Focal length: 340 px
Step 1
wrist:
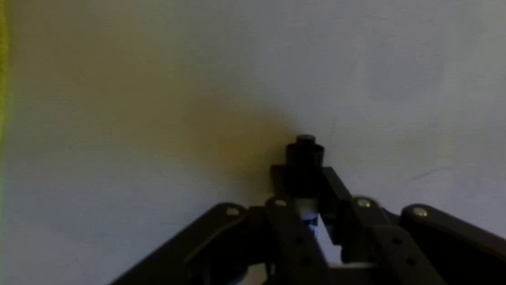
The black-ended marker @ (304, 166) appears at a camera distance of 152mm.
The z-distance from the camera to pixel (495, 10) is 159mm.
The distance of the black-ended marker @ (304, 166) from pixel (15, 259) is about 150mm.
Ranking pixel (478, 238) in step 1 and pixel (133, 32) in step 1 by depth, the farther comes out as pixel (133, 32) in step 1.
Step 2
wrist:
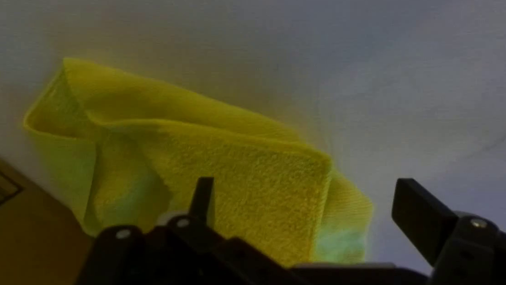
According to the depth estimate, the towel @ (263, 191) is 211mm from the camera.
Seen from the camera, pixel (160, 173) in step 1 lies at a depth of 162mm.
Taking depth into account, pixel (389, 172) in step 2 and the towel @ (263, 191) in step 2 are 99mm apart.
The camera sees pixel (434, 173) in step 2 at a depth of 242mm.
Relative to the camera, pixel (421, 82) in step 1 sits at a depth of 164mm.
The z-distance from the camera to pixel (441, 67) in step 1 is 163mm.
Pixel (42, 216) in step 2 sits 279mm from the camera.
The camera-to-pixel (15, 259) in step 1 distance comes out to 163mm.
